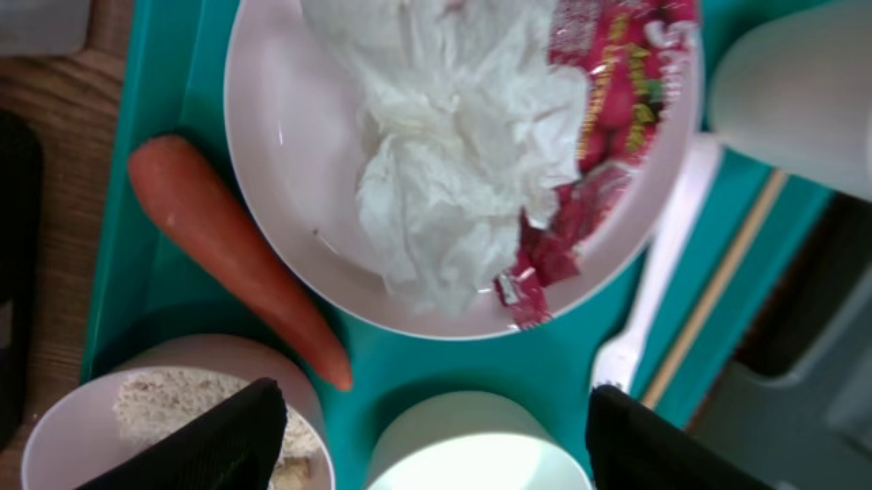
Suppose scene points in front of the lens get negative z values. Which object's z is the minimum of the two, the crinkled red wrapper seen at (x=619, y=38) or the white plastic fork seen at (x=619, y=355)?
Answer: the white plastic fork
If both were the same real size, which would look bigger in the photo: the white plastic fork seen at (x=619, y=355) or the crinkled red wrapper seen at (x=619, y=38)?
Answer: the crinkled red wrapper
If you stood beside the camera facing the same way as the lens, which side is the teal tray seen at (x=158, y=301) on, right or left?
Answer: left
